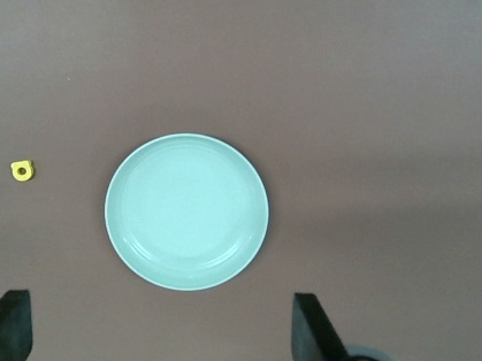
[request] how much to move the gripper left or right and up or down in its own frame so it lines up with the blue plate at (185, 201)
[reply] right: 0.3 centimetres, down: 6.2 centimetres
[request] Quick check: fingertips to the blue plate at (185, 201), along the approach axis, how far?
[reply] roughly 38.9 centimetres
